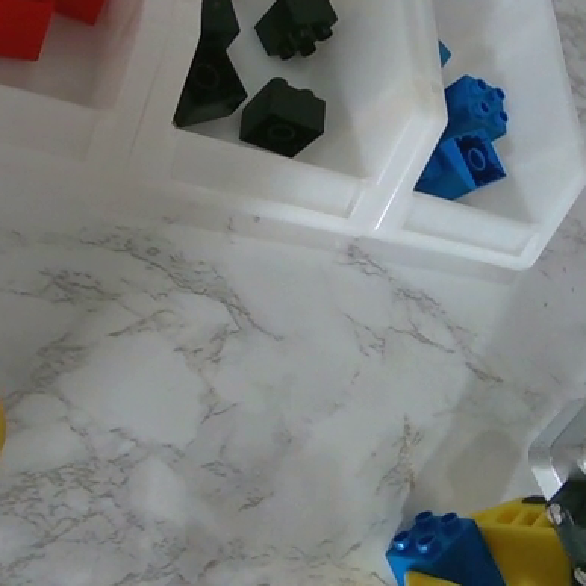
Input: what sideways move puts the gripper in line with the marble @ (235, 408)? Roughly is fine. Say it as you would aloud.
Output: left: three centimetres
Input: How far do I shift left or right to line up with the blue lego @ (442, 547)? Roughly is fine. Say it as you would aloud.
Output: right: six centimetres
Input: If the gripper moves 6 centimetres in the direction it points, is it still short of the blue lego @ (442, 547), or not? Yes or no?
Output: yes
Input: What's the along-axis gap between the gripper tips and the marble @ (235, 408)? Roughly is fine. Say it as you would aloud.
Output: eleven centimetres
